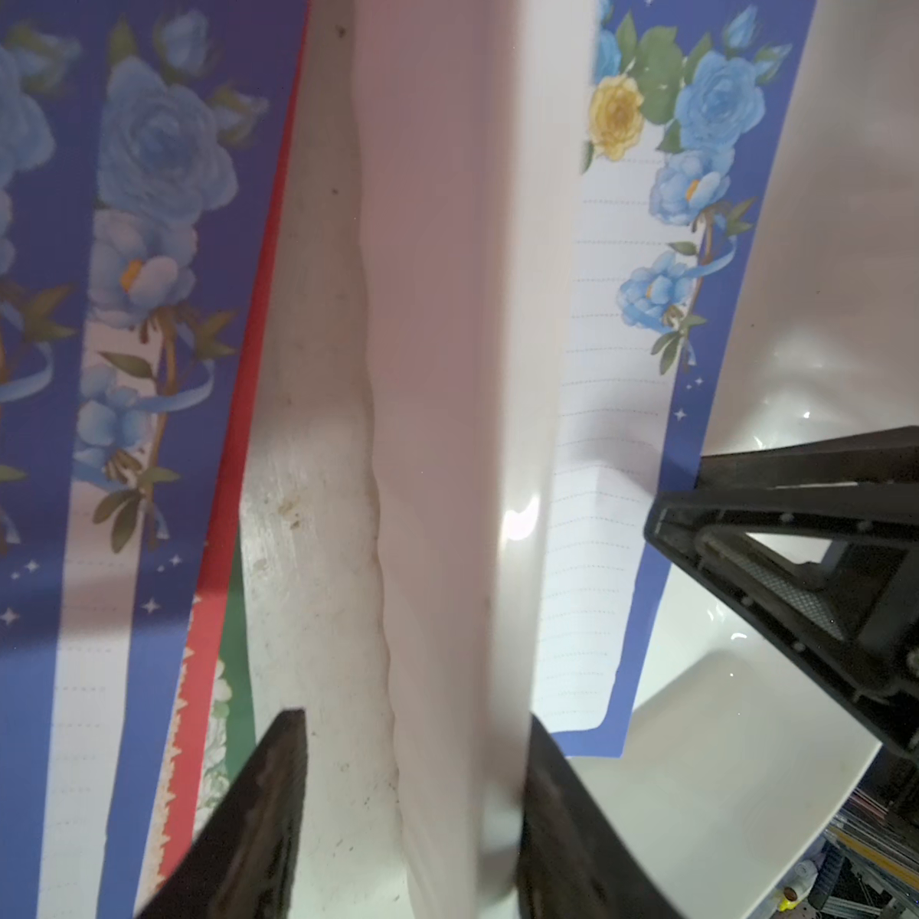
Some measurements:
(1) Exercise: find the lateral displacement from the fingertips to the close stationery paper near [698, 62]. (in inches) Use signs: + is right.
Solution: 3
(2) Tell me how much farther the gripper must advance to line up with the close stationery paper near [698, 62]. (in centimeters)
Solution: 9
